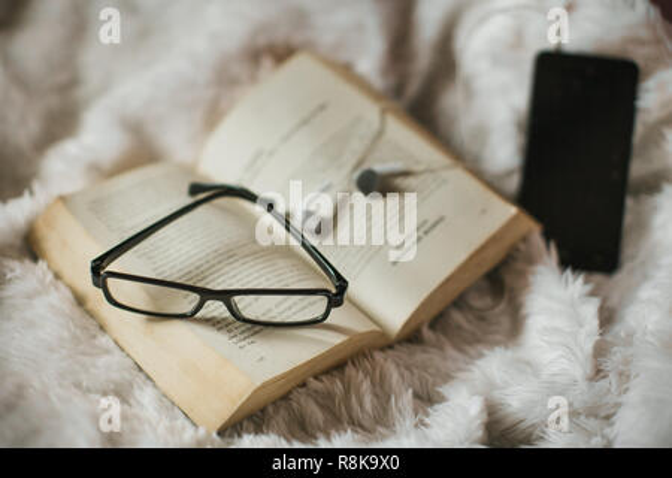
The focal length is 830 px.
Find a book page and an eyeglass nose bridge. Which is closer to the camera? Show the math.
Book page: at (327, 162), depth: about 47.9 cm
Eyeglass nose bridge: at (220, 299), depth: about 39.9 cm
Comparison: 39.9 < 47.9
Closer: eyeglass nose bridge
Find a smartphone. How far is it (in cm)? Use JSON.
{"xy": [580, 154], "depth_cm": 48.4}
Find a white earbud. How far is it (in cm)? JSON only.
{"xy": [377, 177], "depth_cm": 46.1}
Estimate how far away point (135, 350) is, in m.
0.41
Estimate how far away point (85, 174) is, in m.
0.50
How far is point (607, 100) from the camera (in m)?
0.48
